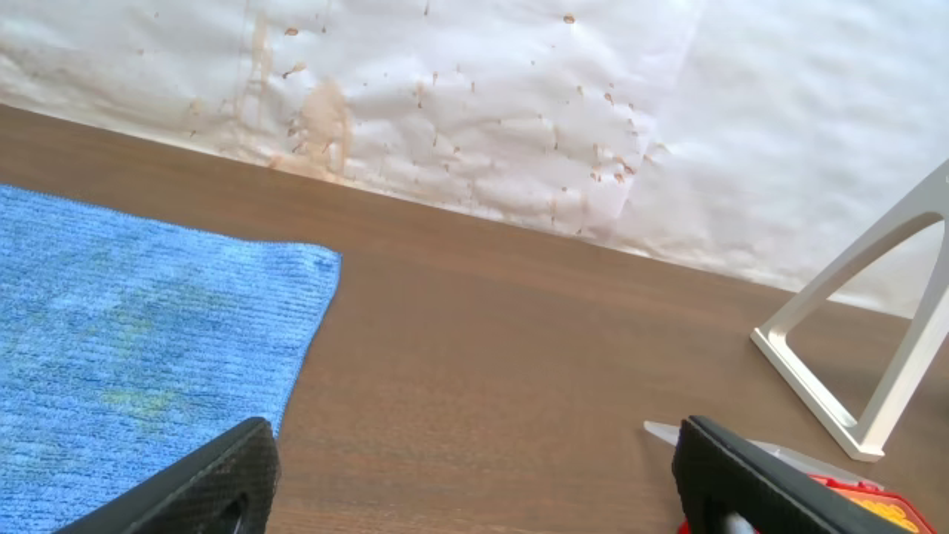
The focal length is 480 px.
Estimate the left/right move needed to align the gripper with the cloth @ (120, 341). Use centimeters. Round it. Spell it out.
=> twenty-three centimetres to the left
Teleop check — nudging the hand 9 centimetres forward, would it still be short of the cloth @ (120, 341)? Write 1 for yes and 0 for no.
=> 1
